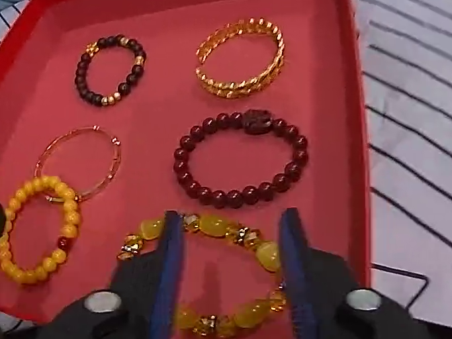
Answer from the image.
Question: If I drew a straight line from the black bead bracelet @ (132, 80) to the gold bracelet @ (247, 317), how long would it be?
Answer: Looks like 166mm.

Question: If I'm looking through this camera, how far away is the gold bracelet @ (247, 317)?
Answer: I'd say 150mm.

